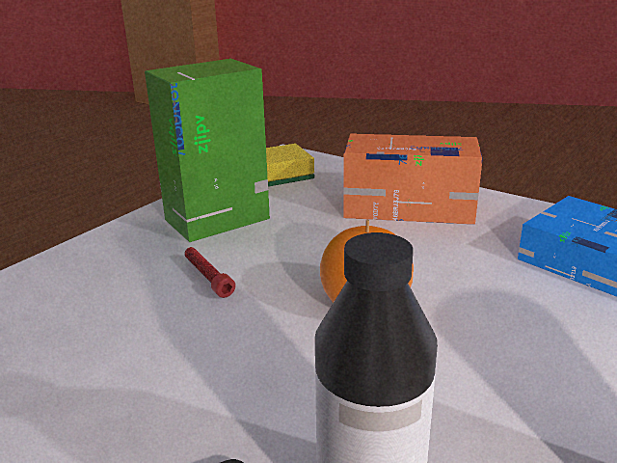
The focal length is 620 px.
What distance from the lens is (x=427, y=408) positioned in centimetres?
29.1

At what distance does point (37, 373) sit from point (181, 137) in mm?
243

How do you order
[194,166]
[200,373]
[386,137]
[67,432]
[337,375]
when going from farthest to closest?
[386,137], [194,166], [200,373], [67,432], [337,375]

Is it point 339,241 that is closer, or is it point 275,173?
point 339,241

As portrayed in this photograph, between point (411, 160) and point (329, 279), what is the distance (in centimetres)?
20.3

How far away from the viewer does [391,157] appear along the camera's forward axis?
2.066 ft

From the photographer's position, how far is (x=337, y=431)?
29.1cm

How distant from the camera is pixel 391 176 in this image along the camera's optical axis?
63.8 centimetres

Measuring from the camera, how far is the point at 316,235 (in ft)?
2.078

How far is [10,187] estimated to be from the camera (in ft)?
8.729

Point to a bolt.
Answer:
[211, 274]

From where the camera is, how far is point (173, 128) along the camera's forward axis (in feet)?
1.894

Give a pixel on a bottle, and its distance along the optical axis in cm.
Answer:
(375, 360), 26.8 cm

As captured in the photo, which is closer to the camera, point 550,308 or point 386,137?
point 550,308

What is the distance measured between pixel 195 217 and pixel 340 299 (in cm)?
36.3

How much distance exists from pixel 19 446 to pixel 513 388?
323 mm

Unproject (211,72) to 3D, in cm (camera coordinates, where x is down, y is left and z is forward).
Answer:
(-15.0, 9.2, 58.6)

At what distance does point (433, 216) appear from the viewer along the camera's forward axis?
0.652m

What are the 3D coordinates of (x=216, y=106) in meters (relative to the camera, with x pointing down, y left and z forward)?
(-0.118, 0.087, 0.586)

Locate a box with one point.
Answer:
(209, 146)
